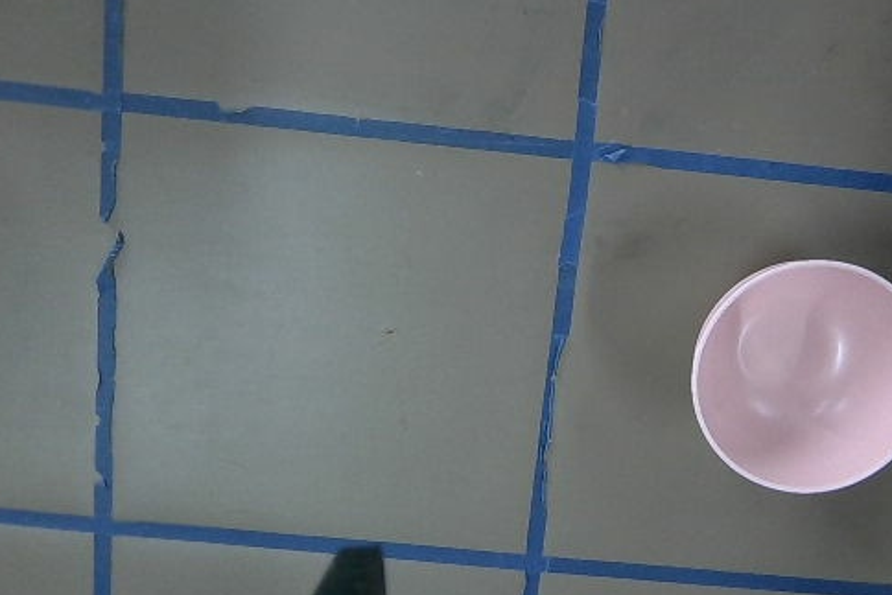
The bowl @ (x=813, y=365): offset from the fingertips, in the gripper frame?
Right 11.6 centimetres, then down 3.7 centimetres, then forward 31.3 centimetres.
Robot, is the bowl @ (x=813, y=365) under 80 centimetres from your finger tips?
Yes.
